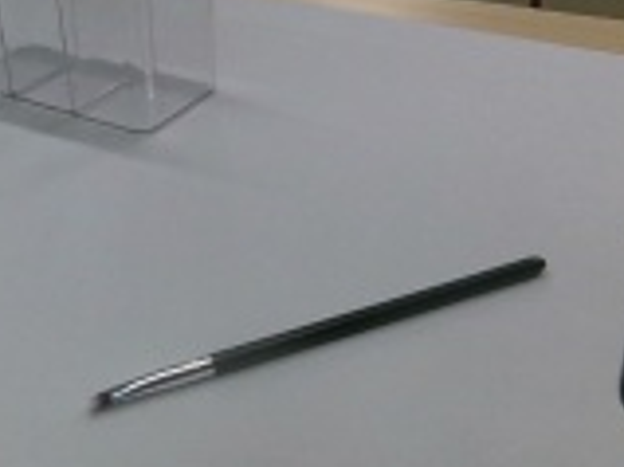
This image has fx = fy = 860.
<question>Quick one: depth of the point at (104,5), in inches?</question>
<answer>around 13.3 in</answer>
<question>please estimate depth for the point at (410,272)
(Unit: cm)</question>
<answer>around 29.2 cm</answer>
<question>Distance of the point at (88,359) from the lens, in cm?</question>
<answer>around 25.2 cm</answer>
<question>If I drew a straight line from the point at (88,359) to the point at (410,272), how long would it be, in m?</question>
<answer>around 0.108 m</answer>
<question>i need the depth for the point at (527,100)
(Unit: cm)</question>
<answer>around 39.8 cm</answer>
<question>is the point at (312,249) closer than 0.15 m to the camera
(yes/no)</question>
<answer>no</answer>
